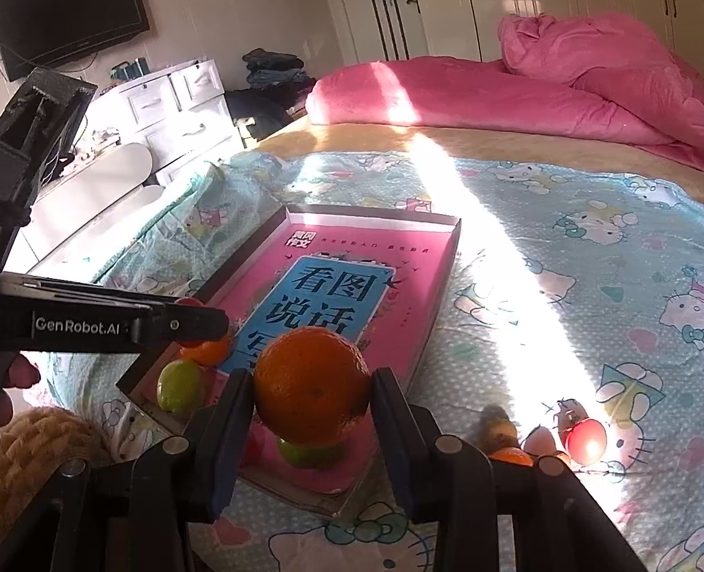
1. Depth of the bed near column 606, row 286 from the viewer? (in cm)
29.0 centimetres.
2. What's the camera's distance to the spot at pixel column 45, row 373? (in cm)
35.6 centimetres.
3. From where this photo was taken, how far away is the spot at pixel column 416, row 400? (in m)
0.248 metres.
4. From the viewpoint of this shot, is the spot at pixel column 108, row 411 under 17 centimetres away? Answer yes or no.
No.
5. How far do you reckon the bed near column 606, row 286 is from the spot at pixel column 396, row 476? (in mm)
329 millimetres.
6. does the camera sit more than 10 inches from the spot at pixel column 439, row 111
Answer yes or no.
Yes.
